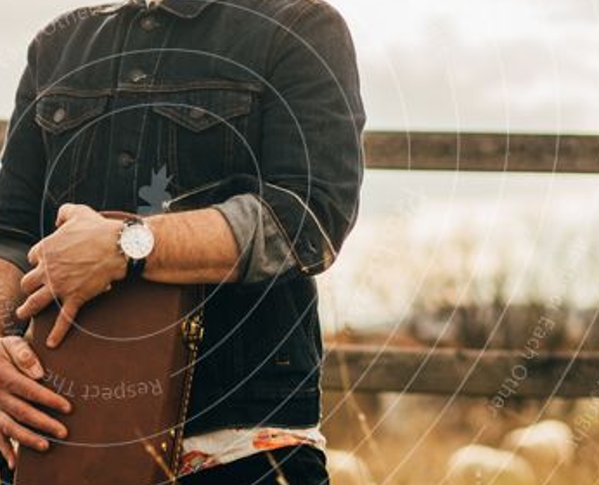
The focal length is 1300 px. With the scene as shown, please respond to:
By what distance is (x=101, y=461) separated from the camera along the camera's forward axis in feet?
6.99

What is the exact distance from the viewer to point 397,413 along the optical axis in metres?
4.61

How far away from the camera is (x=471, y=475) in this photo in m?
4.12

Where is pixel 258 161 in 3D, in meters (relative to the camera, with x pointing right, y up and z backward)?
(-0.07, 0.14, -2.24)

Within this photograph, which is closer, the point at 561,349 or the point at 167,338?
the point at 167,338

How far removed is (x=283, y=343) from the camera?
2.25 meters

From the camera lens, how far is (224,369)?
223cm

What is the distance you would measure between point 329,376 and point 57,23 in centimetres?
165

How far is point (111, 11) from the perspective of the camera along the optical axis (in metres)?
2.44

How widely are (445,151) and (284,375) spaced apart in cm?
179

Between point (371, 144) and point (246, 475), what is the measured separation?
72.4 inches

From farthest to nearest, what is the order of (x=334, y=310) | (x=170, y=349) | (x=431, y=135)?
(x=431, y=135) → (x=334, y=310) → (x=170, y=349)

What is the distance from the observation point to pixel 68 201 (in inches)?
92.5

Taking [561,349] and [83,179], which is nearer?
[83,179]

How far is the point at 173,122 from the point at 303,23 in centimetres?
28

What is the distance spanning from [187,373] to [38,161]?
1.81ft

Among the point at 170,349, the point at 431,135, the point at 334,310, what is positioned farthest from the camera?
the point at 431,135

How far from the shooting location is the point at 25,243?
236 centimetres

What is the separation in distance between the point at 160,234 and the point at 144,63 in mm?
407

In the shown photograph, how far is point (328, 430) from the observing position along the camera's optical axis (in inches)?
156

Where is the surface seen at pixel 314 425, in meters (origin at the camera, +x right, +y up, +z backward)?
(0.03, -0.32, -2.29)

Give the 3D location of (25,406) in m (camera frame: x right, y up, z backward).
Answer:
(-0.46, -0.27, -2.15)

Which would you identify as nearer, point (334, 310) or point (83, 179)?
point (83, 179)
